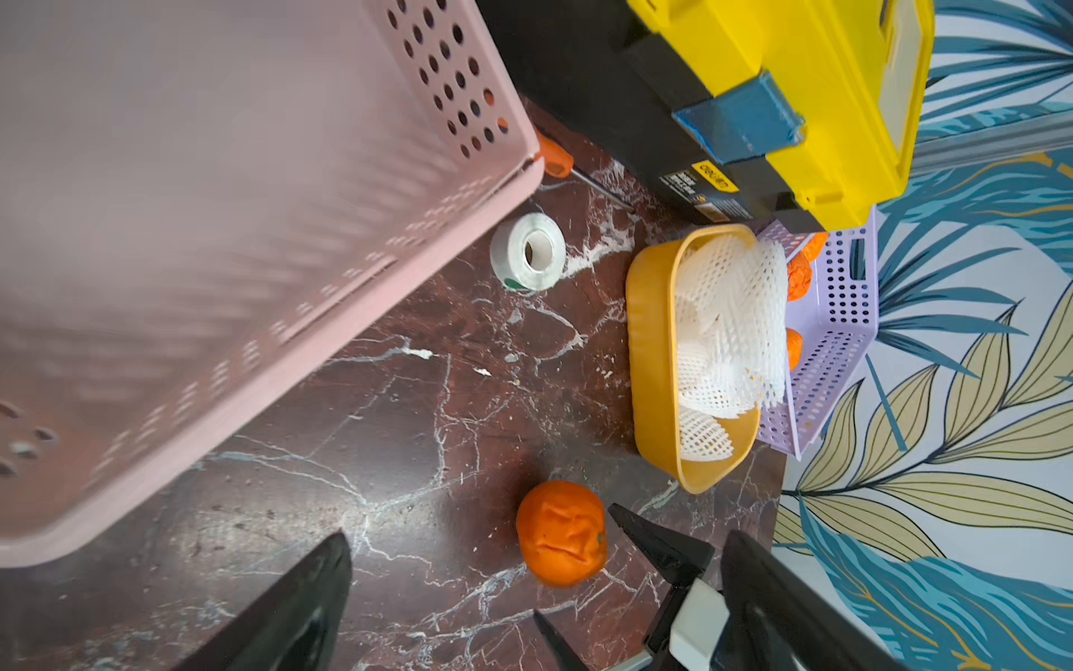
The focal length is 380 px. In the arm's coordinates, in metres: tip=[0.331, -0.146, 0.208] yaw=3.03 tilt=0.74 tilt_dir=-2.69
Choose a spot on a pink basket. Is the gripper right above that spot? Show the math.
Pink basket: at (289, 289)
Where the gripper would land: (356, 393)
Gap right in the picture ≈ -0.033 m
Gap up in the picture ≈ 0.063 m
Picture right, in the arm's axes = (cos(yaw), sin(yaw)) = (cos(3.03), sin(3.03)) = (-0.994, 0.111)
Picture up, in the arm's axes = (-sin(yaw), cos(yaw)) = (-0.111, -0.994)
Move = gap right · picture right + gap up · picture up = -0.033 · (-0.994, 0.111) + 0.063 · (-0.111, -0.994) = (0.026, -0.066) m
Goal = tip + move = (0.331, -0.146) + (0.026, -0.066) = (0.357, -0.212) m
Length of the move = √(0.026² + (-0.066)²) = 0.071 m
Lined up (within 0.02 m)? 0.071 ≥ 0.02, so no
